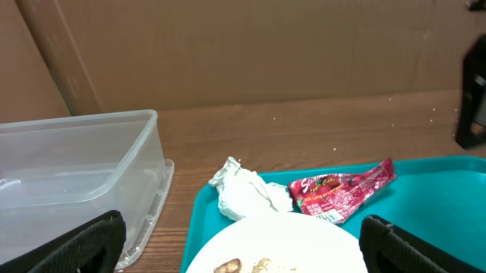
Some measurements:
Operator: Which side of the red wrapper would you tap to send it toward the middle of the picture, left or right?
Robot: Right
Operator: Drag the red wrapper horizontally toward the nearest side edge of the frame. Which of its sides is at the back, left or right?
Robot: Left
